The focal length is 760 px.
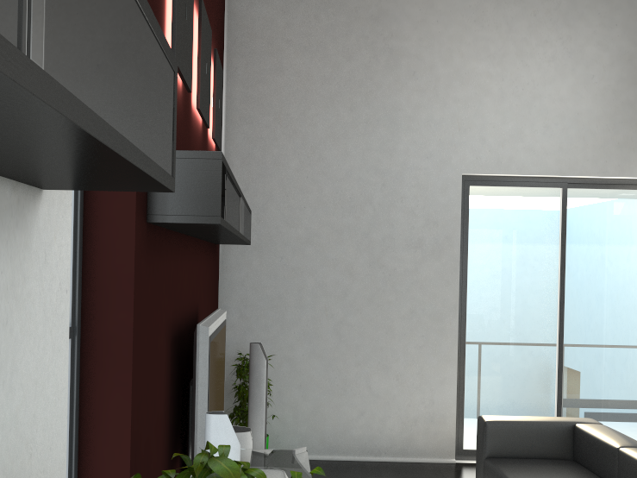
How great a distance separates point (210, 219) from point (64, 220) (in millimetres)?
1247

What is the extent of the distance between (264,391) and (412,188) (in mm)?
2402

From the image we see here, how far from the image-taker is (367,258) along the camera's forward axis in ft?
23.6

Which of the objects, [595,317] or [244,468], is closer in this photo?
[244,468]

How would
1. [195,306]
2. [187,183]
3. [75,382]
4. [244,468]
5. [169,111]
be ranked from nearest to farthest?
1. [244,468]
2. [169,111]
3. [75,382]
4. [187,183]
5. [195,306]

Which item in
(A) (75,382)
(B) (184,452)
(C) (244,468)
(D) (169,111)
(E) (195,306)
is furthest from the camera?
(E) (195,306)

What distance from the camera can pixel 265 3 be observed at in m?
7.22

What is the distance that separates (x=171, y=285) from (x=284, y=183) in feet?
11.1

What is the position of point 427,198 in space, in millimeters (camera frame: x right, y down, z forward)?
(1019, -372, 7239)

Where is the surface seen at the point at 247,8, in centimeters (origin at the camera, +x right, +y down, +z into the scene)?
(-66, -215, 721)

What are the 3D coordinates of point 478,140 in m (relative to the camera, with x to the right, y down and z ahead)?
(1.49, -0.92, 7.28)

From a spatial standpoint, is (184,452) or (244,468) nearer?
(244,468)

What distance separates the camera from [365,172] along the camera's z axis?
7.22 meters

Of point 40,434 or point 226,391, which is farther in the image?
point 226,391

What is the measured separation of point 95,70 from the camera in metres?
0.99

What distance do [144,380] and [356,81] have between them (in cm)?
471

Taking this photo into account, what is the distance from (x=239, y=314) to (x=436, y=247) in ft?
6.40

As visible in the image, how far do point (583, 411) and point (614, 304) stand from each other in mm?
1057

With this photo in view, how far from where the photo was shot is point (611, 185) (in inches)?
294

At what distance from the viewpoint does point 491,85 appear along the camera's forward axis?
288 inches

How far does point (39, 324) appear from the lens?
172 cm

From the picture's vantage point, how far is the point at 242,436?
575 cm

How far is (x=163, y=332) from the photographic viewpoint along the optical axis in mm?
3650
